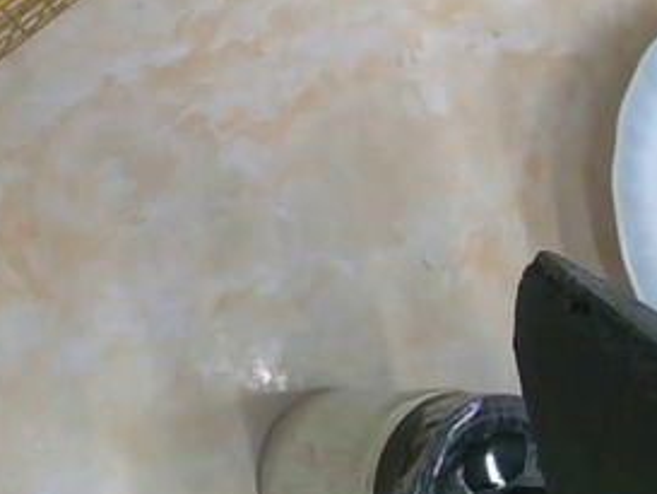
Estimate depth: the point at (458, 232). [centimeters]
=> 44.8 cm.
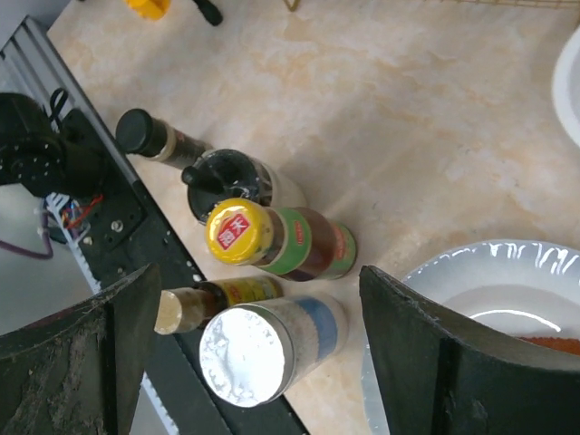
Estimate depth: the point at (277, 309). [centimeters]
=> 24.4 cm.
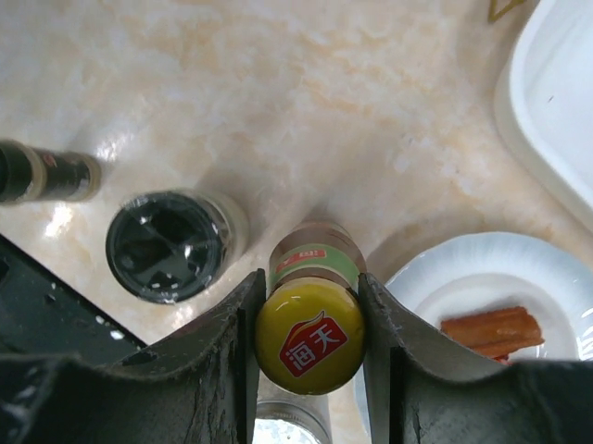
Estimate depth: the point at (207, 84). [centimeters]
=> 32.0 cm.
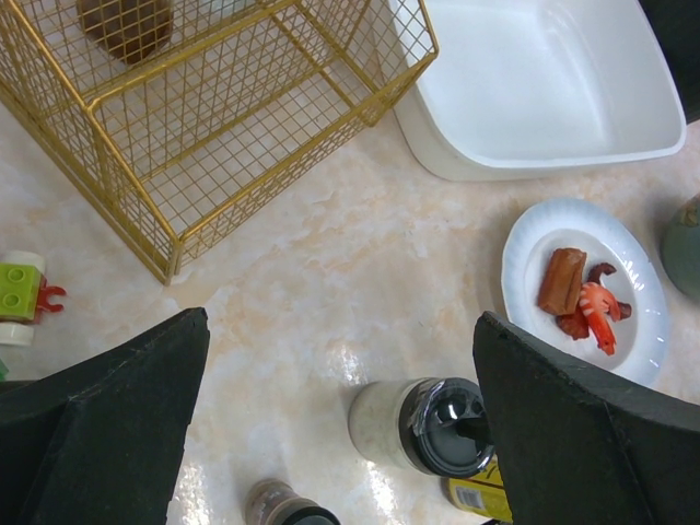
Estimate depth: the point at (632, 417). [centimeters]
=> 7.1 cm.
